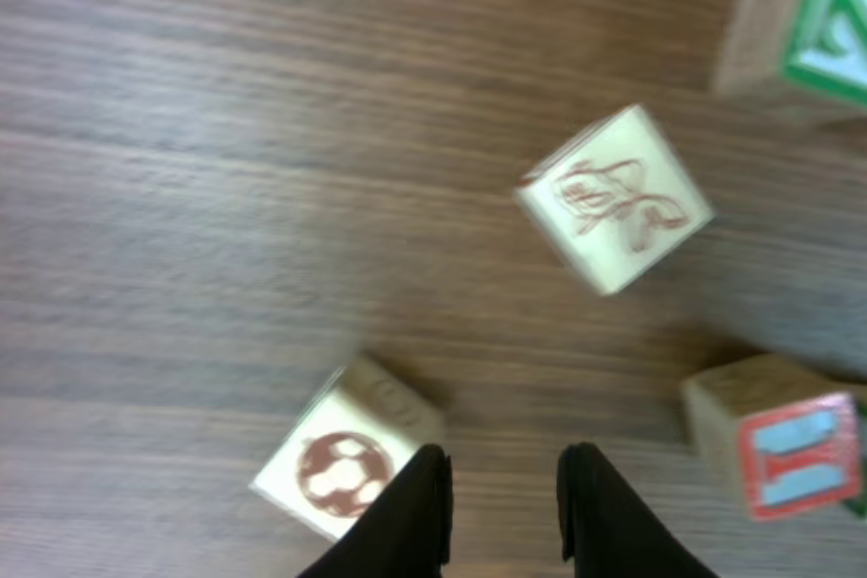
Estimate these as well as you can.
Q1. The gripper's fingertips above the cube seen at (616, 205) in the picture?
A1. No.

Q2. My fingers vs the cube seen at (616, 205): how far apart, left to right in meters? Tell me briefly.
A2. It's 0.023 metres to the right.

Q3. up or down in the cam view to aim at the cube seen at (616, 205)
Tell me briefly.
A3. Nudge it up.

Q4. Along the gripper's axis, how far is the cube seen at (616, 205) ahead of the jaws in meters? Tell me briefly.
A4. It's 0.042 metres.

